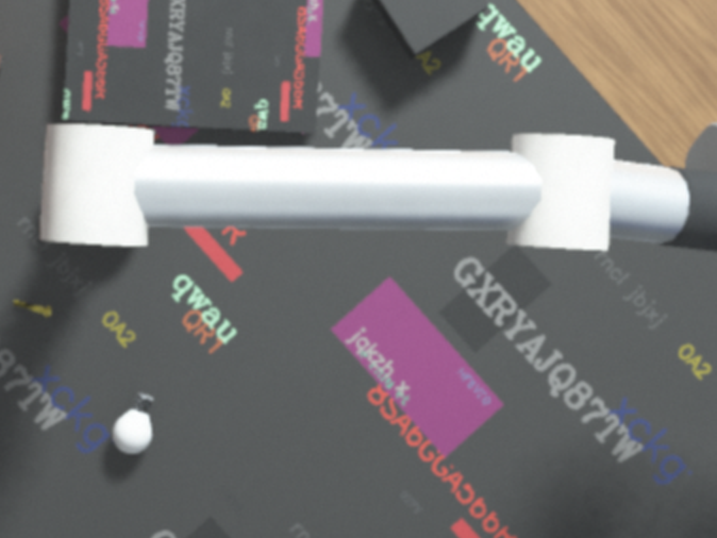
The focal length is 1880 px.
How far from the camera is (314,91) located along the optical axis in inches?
49.75

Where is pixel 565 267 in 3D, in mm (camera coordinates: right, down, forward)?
(143, -1, 1303)

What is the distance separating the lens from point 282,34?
1.261 m

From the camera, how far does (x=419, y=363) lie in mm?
1300

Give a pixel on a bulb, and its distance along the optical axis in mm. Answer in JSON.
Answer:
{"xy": [134, 427], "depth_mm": 1266}

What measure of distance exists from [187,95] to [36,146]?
0.113m

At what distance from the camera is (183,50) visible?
1.258 m

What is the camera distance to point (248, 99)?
1.262 m

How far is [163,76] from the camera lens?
1.258 m

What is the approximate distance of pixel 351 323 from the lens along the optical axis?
129.7 cm

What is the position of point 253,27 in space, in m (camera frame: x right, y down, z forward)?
(-0.071, -0.163, 1.260)

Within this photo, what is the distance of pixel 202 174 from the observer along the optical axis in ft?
3.057

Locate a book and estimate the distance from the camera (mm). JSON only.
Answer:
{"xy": [193, 40], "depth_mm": 1259}
